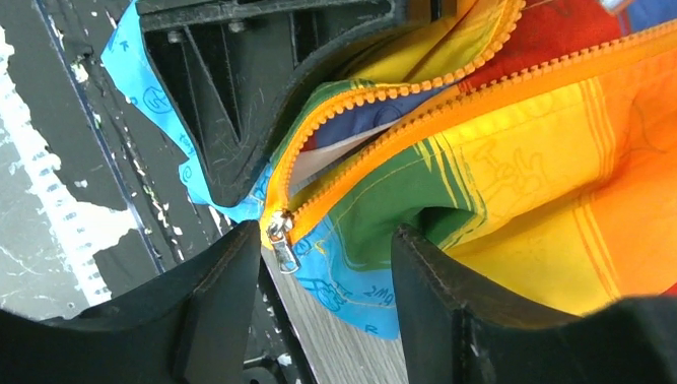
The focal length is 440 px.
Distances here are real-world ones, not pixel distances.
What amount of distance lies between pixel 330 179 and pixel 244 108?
0.04m

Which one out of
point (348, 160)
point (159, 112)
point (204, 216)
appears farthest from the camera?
point (204, 216)

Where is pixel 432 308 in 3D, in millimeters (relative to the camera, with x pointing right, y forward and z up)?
(19, 88, -23)

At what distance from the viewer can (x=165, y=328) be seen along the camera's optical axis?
0.213 ft

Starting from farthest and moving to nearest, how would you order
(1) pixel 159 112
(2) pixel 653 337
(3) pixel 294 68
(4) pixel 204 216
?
1. (4) pixel 204 216
2. (1) pixel 159 112
3. (3) pixel 294 68
4. (2) pixel 653 337

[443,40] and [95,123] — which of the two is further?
[95,123]

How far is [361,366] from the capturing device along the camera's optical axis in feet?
0.84

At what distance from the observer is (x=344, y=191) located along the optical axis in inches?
6.28

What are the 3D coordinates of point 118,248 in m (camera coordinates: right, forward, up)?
(-0.141, 0.279, -0.036)

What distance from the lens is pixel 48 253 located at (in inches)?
11.64

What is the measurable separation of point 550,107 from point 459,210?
4.5 cm

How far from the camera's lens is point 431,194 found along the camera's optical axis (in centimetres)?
14.2

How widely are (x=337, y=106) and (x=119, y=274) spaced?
8.53 inches

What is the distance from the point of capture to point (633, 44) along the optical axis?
143 millimetres

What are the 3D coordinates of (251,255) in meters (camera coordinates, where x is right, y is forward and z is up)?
(-0.026, 0.131, -0.019)

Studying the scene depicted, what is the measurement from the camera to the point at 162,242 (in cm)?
27.2

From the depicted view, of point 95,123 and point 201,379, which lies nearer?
point 201,379

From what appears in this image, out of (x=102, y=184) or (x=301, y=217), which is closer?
(x=301, y=217)

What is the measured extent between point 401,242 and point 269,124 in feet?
0.20

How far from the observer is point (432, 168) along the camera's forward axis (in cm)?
14.1

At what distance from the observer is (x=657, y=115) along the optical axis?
15.6 cm

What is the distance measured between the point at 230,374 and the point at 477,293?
2.44 inches

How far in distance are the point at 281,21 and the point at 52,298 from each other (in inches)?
10.98
